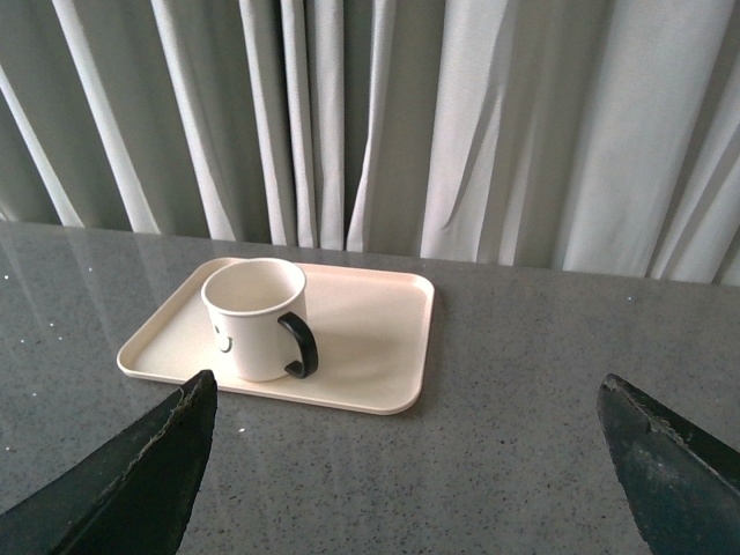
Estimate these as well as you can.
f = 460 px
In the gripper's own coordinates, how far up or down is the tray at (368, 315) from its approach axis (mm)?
Down 227 mm
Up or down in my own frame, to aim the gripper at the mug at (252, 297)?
Down
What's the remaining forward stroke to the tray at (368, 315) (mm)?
363 mm
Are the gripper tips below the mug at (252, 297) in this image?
Yes
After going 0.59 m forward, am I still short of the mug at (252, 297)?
No
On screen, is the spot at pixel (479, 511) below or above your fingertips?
Below
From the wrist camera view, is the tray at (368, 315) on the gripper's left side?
Yes
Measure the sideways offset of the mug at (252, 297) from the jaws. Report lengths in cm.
Left 12.9 cm
